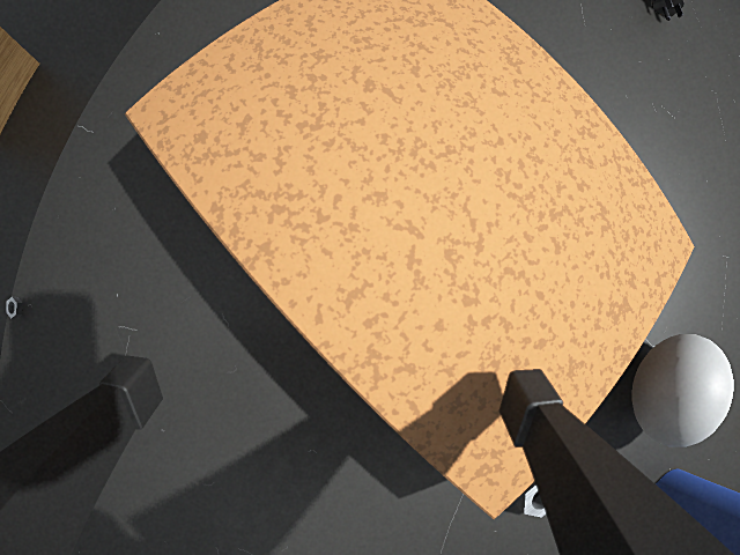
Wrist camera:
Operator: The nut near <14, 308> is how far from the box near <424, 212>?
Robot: 201 mm
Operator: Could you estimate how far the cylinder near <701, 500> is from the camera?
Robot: 105 mm
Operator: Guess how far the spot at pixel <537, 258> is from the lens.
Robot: 103 mm
